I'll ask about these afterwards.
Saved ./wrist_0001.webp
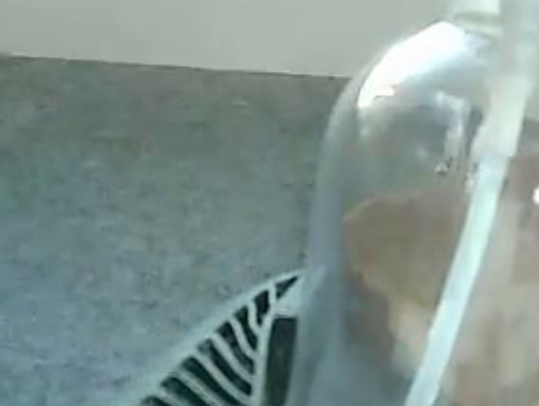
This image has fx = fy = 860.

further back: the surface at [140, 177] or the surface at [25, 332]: The surface at [140, 177]
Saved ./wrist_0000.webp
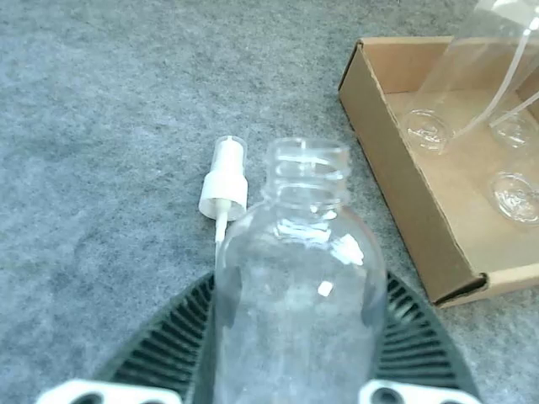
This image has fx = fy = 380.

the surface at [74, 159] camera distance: 8 inches
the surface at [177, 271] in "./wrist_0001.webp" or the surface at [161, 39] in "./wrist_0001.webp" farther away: The surface at [161, 39] in "./wrist_0001.webp"
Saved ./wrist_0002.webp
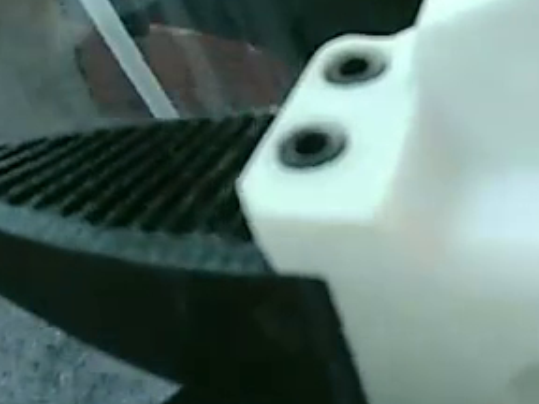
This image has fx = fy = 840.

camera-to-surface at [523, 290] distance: 3 inches
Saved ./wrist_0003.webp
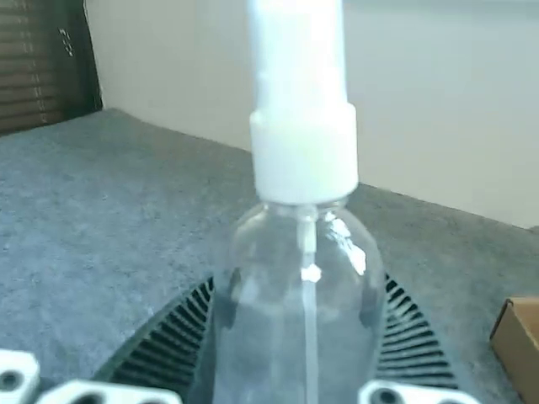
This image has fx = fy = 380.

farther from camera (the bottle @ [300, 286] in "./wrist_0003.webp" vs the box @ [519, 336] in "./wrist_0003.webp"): The box
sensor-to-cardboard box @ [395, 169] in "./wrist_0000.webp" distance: 8 inches
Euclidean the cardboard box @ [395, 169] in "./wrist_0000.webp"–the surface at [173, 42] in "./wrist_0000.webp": 7 inches
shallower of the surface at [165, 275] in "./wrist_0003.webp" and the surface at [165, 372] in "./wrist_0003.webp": The surface at [165, 372] in "./wrist_0003.webp"
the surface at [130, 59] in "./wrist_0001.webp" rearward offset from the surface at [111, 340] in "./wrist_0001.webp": 9 inches
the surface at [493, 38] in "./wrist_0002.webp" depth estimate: 3 inches
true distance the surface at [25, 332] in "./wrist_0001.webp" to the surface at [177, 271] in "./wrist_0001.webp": 3 inches
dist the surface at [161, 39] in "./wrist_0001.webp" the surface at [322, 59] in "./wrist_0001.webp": 5 inches
